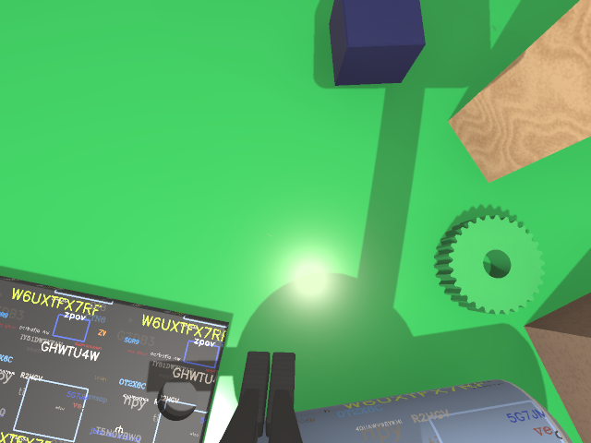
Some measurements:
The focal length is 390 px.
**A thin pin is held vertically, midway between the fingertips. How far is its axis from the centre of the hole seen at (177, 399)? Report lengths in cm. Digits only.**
4.6

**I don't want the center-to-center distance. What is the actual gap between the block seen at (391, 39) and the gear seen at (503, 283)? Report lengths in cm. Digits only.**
8.1

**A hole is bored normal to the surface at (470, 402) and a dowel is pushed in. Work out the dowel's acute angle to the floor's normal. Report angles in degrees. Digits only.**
73

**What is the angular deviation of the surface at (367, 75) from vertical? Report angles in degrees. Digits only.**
0

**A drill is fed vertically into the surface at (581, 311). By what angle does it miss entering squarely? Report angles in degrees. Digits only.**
90

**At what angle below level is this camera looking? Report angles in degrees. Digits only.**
81

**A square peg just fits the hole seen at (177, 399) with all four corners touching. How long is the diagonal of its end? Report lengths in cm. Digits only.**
1.8

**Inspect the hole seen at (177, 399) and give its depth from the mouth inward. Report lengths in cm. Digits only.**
0.6

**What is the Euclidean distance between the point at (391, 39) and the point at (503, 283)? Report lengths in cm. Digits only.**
12.3

